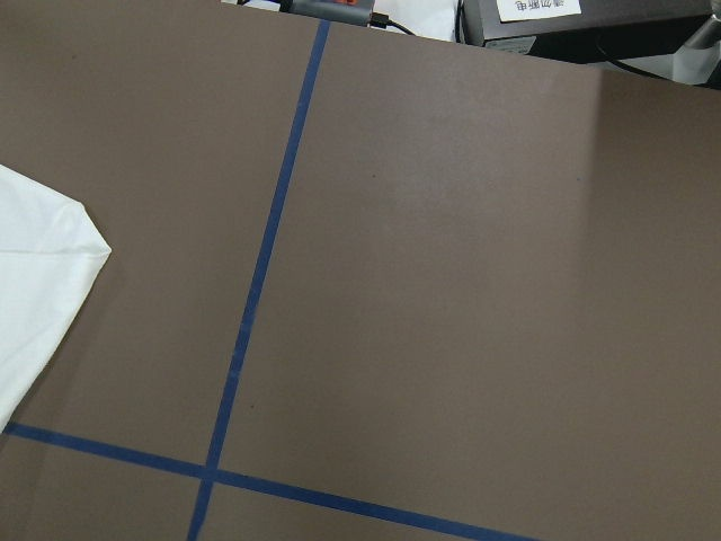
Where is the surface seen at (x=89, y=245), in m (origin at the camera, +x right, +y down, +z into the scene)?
(-0.230, -0.020, 0.440)

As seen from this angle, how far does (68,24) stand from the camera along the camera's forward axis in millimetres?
478

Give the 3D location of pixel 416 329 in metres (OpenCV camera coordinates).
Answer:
(0.044, 0.050, 0.424)

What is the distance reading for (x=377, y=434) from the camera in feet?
1.34

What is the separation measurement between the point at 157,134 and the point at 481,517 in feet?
1.36

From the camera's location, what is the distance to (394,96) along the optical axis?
0.46 meters

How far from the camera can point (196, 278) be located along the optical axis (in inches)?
17.12

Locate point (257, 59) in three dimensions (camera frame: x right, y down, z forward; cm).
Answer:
(-9.4, -18.9, 46.8)

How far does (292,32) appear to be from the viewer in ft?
1.55

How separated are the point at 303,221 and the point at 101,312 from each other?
18.3cm

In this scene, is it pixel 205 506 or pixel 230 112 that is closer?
pixel 205 506

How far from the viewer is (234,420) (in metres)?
0.41

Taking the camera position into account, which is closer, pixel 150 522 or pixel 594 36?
pixel 150 522

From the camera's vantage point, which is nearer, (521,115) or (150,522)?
(150,522)

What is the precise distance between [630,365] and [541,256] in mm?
111

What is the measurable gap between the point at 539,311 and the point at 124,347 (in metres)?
0.34

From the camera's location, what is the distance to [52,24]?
1.569 ft

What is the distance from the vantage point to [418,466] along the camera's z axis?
0.41 metres

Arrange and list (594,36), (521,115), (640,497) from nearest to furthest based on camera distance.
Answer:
1. (640,497)
2. (521,115)
3. (594,36)

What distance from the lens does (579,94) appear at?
0.46 m

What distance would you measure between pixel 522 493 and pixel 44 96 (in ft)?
1.73

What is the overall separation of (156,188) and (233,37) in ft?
0.51

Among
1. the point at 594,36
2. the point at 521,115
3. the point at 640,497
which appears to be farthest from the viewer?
the point at 594,36
